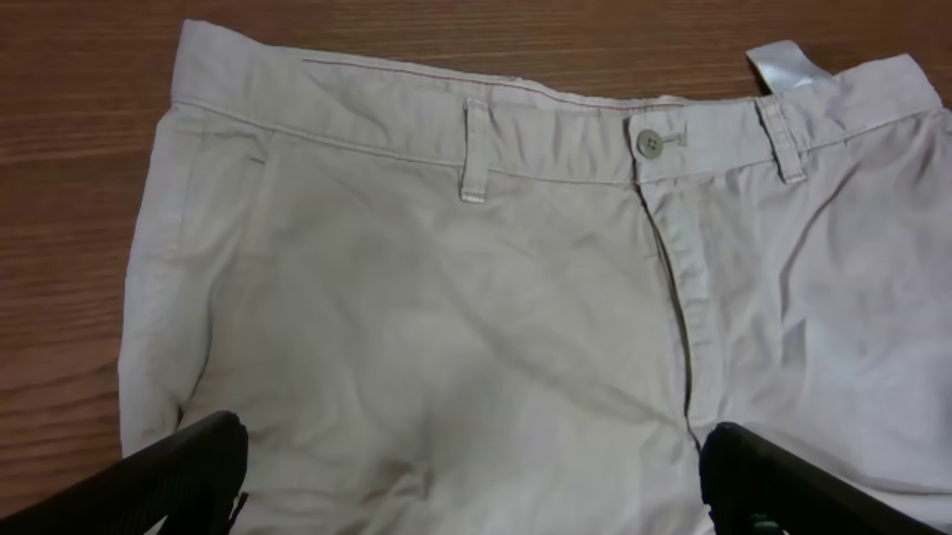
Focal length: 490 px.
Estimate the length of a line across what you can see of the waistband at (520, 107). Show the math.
Actual size ≈ 41.7 cm
Edge pixels: (172, 91), (880, 125)
Size in the image = sqrt((880 - 172)^2 + (125 - 91)^2) = 709 px
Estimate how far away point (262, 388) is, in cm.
22.3
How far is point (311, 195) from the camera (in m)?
0.244
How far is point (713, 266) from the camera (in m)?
0.275
